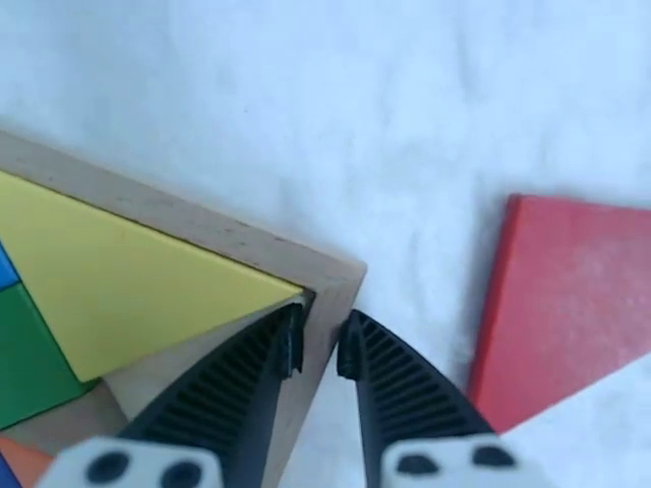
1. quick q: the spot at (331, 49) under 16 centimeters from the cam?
yep
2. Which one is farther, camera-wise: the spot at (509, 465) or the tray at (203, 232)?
The tray at (203, 232), I'd say.
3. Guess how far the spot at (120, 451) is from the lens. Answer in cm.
That's 7.5 centimeters.
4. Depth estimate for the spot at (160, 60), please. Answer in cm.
That's 12.1 centimeters.
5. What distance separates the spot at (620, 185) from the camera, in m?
0.109 meters, roughly.
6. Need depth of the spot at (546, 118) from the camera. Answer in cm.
10.9 centimeters from the camera.
